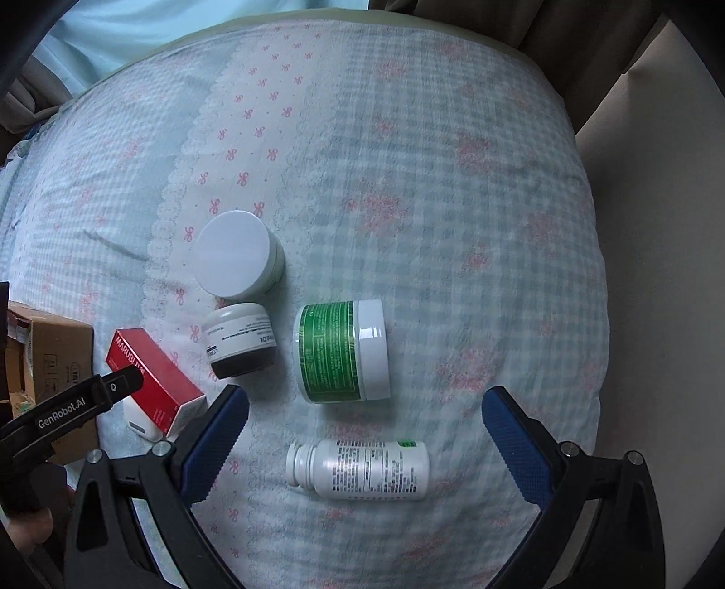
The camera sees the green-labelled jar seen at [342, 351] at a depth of 15.1 centimeters.
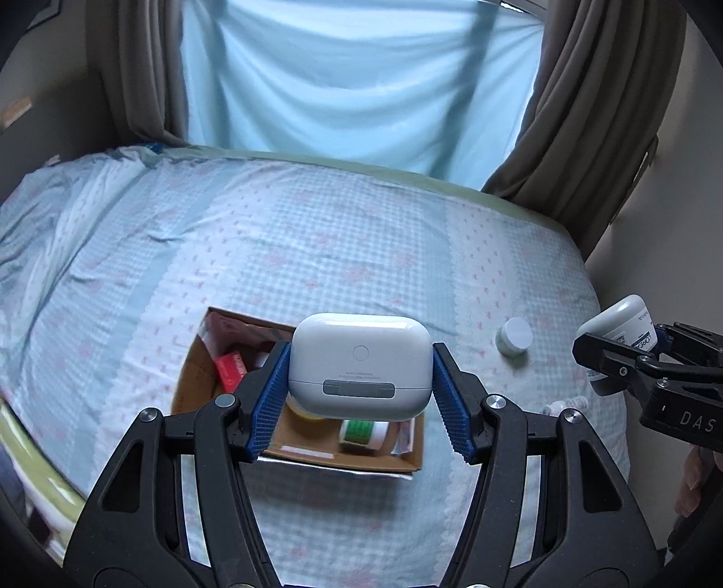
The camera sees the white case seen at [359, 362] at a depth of 9.4 centimeters.
